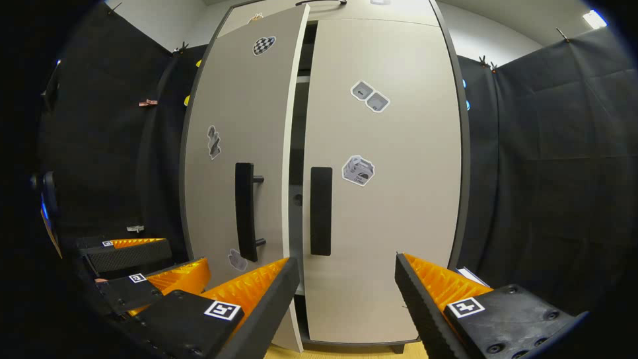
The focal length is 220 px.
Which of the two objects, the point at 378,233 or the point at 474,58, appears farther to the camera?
the point at 474,58

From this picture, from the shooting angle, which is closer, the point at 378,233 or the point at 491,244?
the point at 378,233

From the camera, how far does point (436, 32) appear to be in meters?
0.25

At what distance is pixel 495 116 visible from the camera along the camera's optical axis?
0.74m

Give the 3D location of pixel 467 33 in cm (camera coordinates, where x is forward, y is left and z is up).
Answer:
(75.2, -91.3, 104.4)

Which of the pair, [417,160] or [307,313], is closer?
[417,160]

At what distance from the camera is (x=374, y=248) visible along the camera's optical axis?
0.961 feet

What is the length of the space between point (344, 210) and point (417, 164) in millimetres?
130

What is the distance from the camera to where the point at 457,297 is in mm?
71

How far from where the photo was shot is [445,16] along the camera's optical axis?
2.548ft

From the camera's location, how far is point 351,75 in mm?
280

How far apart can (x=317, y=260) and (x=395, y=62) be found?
14.82 inches

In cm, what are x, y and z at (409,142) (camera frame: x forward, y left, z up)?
(27.8, -13.0, 6.0)

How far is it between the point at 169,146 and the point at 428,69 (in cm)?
90.6

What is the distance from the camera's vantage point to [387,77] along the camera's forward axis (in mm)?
274

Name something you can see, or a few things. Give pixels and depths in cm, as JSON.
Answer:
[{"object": "sticker-marked grey cabinet", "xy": [394, 218], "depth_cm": 28.7}]

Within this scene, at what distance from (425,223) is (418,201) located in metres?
0.04

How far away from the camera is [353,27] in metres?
0.27
